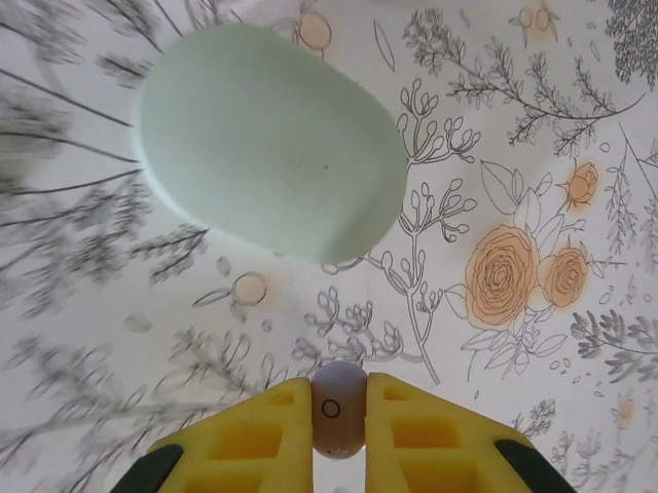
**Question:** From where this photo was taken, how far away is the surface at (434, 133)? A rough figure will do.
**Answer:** Around 127 millimeters

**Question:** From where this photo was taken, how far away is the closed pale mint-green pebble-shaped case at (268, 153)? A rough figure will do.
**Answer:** Around 76 millimeters

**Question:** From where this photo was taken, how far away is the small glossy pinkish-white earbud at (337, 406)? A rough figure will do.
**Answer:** Around 84 millimeters

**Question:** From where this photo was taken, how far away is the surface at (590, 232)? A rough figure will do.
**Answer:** Around 174 millimeters

